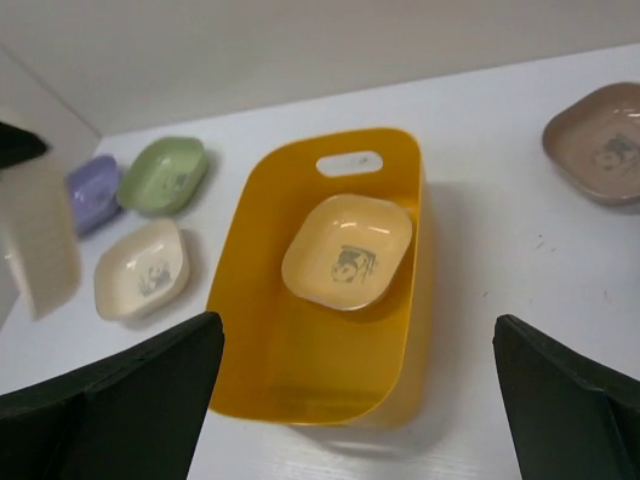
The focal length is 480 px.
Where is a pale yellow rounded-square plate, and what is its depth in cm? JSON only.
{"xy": [346, 252], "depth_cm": 57.9}
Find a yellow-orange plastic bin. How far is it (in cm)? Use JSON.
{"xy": [306, 361], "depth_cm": 53.2}
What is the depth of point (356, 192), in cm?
59.2
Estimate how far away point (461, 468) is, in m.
0.431
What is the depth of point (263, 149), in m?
0.746
